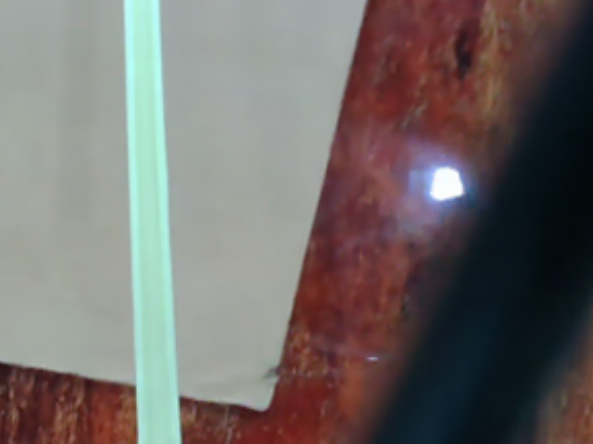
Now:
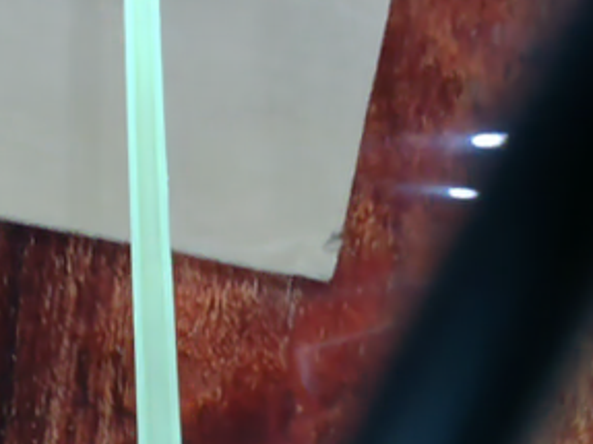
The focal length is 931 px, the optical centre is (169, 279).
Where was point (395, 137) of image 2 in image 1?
[332, 273]
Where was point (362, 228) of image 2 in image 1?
[298, 357]
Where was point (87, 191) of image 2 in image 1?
[29, 323]
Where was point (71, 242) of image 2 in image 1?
[13, 371]
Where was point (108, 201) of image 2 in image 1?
[50, 334]
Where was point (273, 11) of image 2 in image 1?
[216, 150]
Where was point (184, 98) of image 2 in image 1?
[126, 234]
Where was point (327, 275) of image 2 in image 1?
[264, 406]
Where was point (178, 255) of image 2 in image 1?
[119, 383]
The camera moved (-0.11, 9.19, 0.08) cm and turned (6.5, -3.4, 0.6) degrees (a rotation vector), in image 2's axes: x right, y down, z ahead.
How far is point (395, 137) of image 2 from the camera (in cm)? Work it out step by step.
Match in image 1: (332, 273)
Lens distortion: small
With the camera's turn undone = (332, 273) rotated by (-6.5, 3.4, -0.6) degrees = (391, 378)
Shift in y = 378 - 137 = 241 px
Pixels from centre = 378 - 279 = 99 px
Depth = (focal length × move down - pixels from centre × move ahead) / shift = (931 × 9.19 - 99 × 0.08) / 241 = (8555.89 - 7.92) / 241 = 8547.97 / 241 = 35.5 cm
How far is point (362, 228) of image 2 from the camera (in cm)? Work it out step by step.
Match in image 1: (298, 357)
Lens distortion: small
With the camera's turn undone = (298, 357) rotated by (-6.5, 3.4, -0.6) degrees = (359, 465)
Shift in y = 465 - 228 = 237 px
Pixels from centre = 465 - 279 = 186 px
Depth = (focal length × move down - pixels from centre × move ahead) / shift = (931 × 9.19 - 186 × 0.08) / 237 = (8555.89 - 14.88) / 237 = 8541.01 / 237 = 36.0 cm
